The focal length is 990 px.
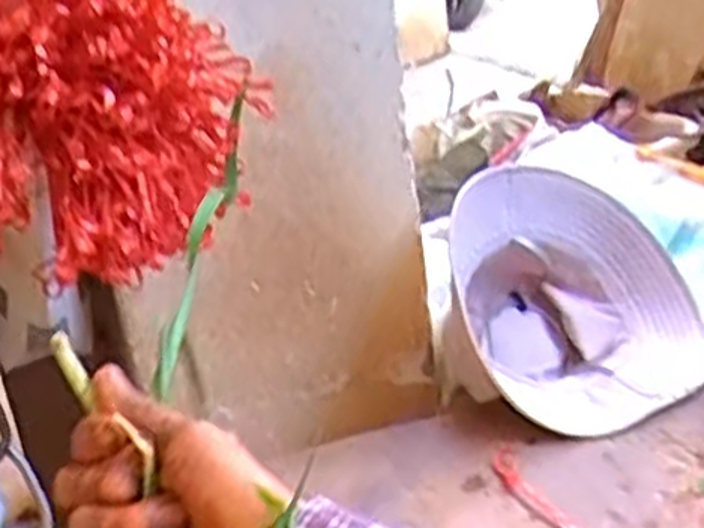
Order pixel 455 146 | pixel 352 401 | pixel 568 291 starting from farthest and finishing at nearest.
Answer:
1. pixel 455 146
2. pixel 568 291
3. pixel 352 401

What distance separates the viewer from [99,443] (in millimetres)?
404

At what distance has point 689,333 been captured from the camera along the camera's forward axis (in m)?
1.030

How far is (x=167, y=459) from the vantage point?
0.402 m

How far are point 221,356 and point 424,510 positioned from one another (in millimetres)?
262

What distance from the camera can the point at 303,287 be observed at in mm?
904

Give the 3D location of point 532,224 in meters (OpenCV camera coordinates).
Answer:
(0.188, -0.042, 1.033)

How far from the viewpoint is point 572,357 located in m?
1.007

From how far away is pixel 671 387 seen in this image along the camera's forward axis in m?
1.081

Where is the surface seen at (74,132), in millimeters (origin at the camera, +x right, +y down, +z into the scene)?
(-170, -81, 611)

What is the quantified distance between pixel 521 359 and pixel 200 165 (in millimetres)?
461

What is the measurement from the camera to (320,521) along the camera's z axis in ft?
1.248

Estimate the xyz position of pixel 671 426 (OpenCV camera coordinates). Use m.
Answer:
(0.260, 0.132, 0.799)

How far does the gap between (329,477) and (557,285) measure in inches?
15.37

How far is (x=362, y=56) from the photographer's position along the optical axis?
89.7 cm

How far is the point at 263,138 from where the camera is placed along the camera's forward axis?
0.863m

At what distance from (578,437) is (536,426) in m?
0.034

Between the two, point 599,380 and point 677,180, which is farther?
point 677,180

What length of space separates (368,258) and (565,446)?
0.863ft

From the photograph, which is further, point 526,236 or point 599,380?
point 526,236

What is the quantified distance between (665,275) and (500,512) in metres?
0.468

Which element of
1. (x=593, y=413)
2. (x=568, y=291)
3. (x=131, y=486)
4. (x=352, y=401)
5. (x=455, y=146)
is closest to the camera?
(x=131, y=486)

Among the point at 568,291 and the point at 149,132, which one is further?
the point at 568,291
